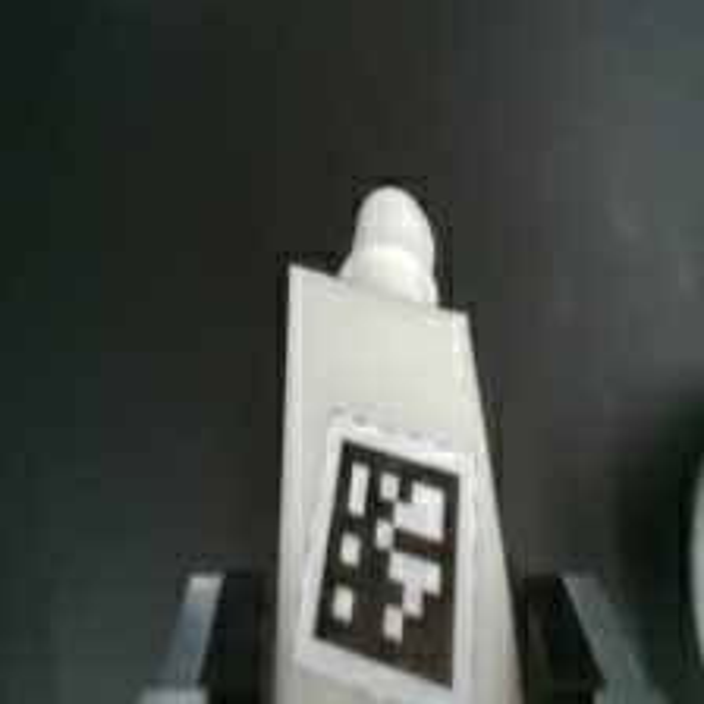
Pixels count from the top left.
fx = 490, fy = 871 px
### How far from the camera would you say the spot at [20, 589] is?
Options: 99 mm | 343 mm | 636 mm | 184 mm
184 mm

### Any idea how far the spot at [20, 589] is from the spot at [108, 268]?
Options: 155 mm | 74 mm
74 mm

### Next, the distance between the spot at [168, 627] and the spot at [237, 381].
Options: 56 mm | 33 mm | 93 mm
56 mm

